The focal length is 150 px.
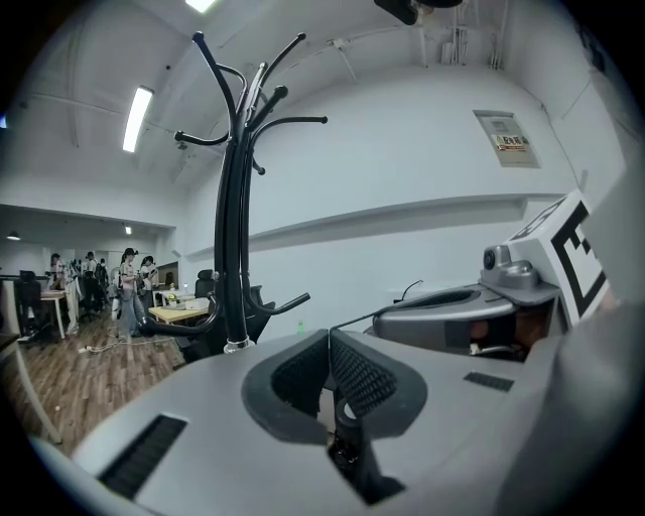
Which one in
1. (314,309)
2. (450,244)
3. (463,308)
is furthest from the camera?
(314,309)

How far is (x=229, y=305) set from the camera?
0.20m

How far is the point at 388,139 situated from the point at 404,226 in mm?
670

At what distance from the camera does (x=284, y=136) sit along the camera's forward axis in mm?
1365

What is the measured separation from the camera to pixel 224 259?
20.4 cm

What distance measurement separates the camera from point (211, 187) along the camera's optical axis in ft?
6.67

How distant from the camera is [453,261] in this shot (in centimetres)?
84.5

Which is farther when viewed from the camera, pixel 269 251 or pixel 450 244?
pixel 269 251

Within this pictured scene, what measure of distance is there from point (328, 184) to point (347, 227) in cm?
36.8

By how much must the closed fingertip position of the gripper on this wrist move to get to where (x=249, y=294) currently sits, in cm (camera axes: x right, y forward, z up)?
(-13.0, 11.7, -0.8)

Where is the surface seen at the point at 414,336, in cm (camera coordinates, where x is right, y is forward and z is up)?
(6.5, 9.5, -5.8)

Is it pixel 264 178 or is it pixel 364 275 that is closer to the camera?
pixel 364 275

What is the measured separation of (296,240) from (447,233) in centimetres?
121.6

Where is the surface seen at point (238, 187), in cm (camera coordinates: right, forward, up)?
(-14.5, 22.3, 11.5)

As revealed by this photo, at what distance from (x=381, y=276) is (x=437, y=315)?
3.386 ft

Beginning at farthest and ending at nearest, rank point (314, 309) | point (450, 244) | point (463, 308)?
point (314, 309), point (450, 244), point (463, 308)

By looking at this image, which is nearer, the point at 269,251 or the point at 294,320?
the point at 294,320

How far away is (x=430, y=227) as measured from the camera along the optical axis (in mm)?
920

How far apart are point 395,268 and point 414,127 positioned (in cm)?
108.1

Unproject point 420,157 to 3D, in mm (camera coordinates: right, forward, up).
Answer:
(653, 834, 679)

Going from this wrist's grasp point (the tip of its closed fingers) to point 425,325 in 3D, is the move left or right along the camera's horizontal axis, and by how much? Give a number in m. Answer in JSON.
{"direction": "right", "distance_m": 0.062}

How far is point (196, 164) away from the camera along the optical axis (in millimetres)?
2021

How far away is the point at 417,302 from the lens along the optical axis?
12.4 cm

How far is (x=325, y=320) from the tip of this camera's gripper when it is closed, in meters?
1.23

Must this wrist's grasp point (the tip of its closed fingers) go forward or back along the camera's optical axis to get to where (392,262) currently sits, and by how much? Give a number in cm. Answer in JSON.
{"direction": "forward", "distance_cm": 91.9}

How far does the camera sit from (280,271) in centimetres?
146.0

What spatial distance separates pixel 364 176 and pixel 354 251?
0.56 metres
